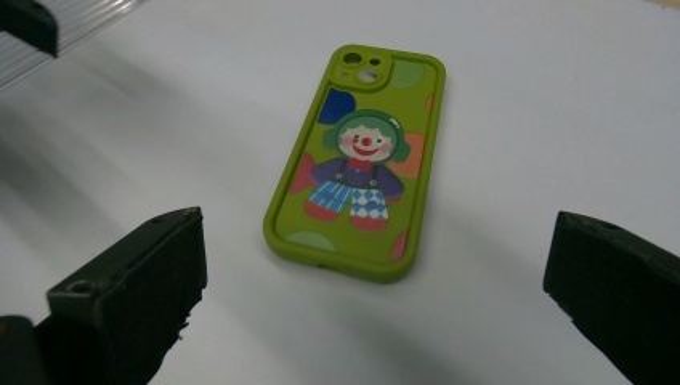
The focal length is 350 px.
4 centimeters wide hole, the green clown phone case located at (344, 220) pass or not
No
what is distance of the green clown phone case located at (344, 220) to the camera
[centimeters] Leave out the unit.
17.1
